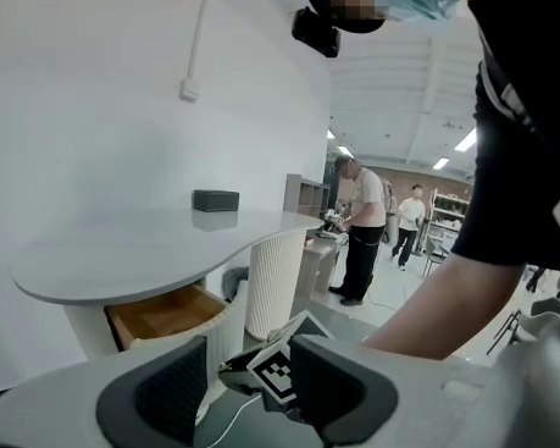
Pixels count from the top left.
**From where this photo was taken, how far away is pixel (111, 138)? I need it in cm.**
~49.1 cm

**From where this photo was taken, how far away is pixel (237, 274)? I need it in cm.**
~115.0 cm

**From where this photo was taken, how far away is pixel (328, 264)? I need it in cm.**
~209.3 cm

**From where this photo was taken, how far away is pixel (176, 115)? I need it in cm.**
~70.2 cm

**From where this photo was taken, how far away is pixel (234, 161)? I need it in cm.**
~107.2 cm

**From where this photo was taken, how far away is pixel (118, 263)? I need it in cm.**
~22.7 cm

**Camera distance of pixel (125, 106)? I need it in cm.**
~50.6 cm

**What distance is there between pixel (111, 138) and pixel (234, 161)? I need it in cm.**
~67.1 cm

